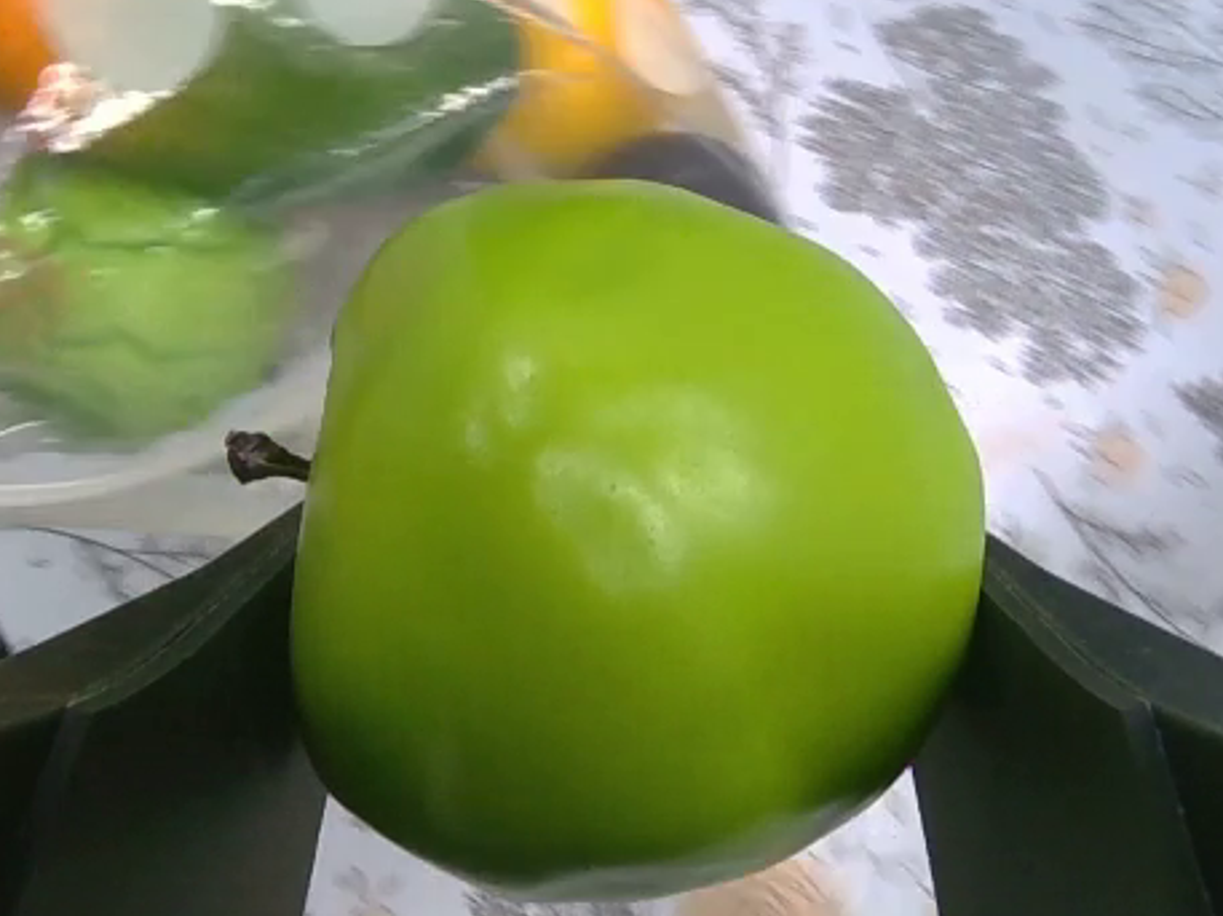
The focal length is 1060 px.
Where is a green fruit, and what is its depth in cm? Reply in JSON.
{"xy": [640, 553], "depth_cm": 8.6}
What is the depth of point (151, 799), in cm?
8.1
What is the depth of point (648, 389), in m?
0.090
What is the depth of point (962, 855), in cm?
11.3
